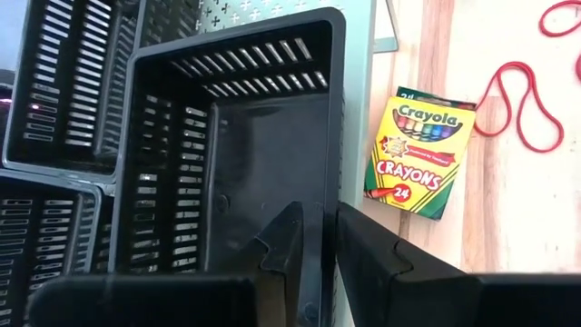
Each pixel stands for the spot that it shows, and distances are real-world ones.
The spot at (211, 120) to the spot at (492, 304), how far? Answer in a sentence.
The real-world distance between the spot at (211, 120) and the spot at (492, 304) is approximately 179 mm.
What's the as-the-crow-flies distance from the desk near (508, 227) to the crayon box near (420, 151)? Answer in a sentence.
The real-world distance between the desk near (508, 227) and the crayon box near (420, 151) is approximately 97 mm.
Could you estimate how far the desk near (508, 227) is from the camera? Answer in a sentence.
From the look of it, the desk near (508, 227) is 247 mm from the camera.
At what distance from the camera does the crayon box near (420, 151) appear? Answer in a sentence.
Measured from the camera, the crayon box near (420, 151) is 256 mm away.
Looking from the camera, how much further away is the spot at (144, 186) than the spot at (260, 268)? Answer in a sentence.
With the spot at (260, 268) set to zero depth, the spot at (144, 186) sits at 95 mm.
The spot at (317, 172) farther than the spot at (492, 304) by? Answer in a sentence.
Taking the spot at (492, 304) as the reference, the spot at (317, 172) is farther away by 123 mm.
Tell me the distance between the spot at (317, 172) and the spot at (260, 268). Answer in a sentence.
The Euclidean distance from the spot at (317, 172) to the spot at (260, 268) measures 101 mm.
